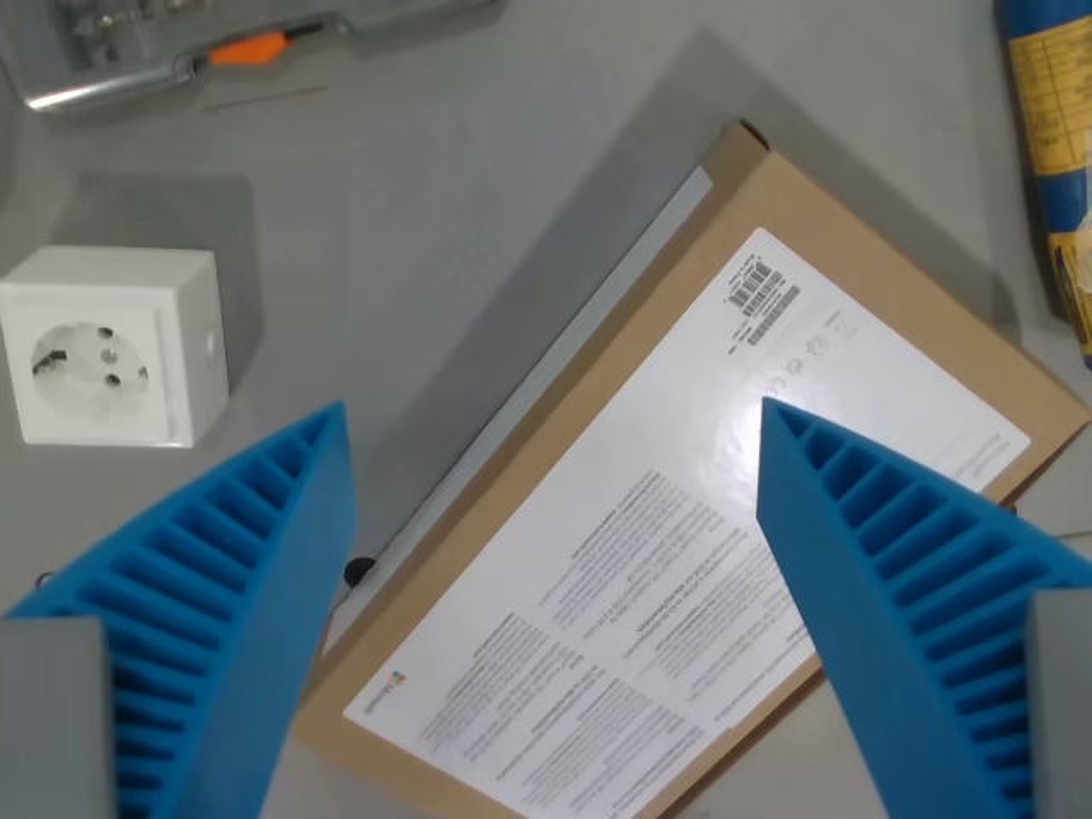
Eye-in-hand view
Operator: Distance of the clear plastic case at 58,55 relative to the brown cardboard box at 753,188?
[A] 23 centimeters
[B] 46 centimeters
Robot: A
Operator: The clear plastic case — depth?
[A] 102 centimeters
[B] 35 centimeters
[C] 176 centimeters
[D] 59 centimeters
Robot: B
